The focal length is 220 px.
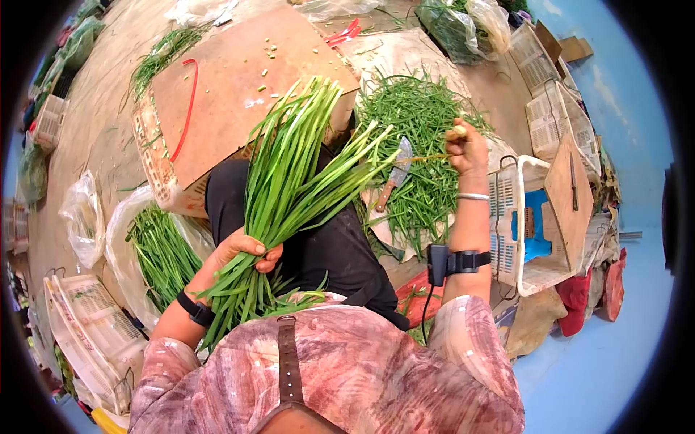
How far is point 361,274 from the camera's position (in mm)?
391

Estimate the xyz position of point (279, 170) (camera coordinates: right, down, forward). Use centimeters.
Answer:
(-8.5, -6.7, 29.2)

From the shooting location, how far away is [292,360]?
187 millimetres

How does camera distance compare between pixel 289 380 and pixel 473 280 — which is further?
pixel 473 280

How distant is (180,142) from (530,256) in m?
1.32

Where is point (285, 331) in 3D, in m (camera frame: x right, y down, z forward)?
(-0.064, 0.129, 0.228)

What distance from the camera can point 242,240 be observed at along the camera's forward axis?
0.978ft

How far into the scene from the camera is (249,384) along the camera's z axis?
156mm

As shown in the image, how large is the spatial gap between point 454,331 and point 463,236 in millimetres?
164

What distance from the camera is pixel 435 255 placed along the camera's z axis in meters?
0.33

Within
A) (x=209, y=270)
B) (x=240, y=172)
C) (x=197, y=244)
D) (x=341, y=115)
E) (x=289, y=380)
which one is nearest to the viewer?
(x=289, y=380)

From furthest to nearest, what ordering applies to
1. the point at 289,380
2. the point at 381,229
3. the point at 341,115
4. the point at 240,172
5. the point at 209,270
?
the point at 381,229, the point at 341,115, the point at 240,172, the point at 209,270, the point at 289,380

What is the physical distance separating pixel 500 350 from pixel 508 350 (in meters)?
1.43

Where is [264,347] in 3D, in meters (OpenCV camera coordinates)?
(-0.084, 0.142, 0.204)

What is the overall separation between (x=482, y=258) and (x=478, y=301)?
0.09 meters

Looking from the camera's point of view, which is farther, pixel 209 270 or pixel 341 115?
pixel 341 115

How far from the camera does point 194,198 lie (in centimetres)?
46.3

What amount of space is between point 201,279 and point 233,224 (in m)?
0.11

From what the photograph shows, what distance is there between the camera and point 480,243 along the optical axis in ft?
1.01

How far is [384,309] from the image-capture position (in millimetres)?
398

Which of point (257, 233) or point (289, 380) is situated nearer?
point (289, 380)

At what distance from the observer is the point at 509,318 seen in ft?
2.98

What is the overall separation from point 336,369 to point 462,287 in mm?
229
